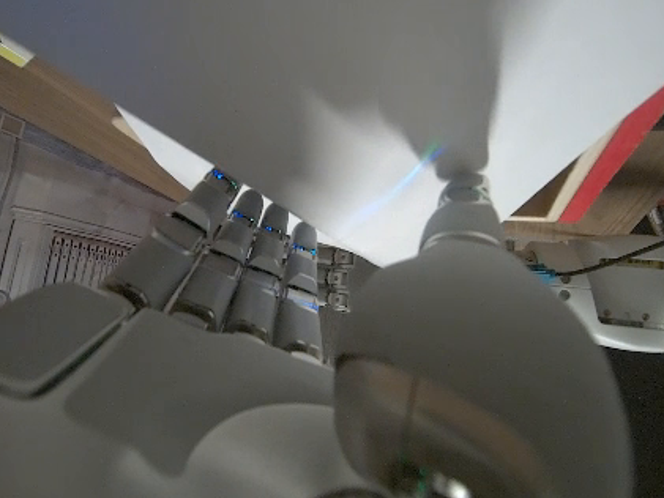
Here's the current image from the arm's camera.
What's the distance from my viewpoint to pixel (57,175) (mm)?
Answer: 528 mm
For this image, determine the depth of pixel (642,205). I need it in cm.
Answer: 37 cm
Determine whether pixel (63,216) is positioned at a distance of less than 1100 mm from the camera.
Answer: yes
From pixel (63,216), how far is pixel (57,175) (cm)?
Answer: 6 cm
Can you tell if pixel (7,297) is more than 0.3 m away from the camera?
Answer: yes
